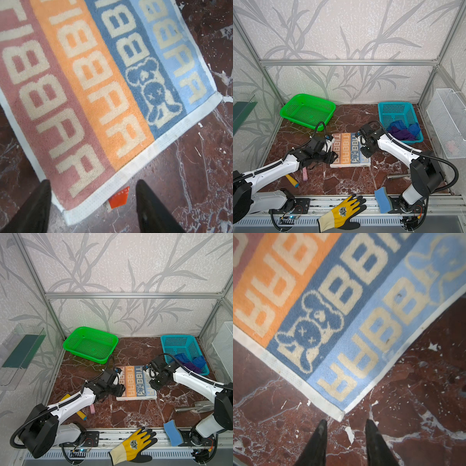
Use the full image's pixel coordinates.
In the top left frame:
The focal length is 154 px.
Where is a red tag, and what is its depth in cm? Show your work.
Pixel: (118, 198)
Edges: (105, 208), (128, 194)
Size in pixels = sqrt((128 - 105)**2 + (208 - 194)**2) = 27 px
True size ~ 3.0 cm
Depth = focal length * true size / size in pixels = 154 * 3.0 / 27 = 17.1 cm
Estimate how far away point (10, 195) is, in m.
0.148
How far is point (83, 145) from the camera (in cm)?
17.3
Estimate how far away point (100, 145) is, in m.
0.174
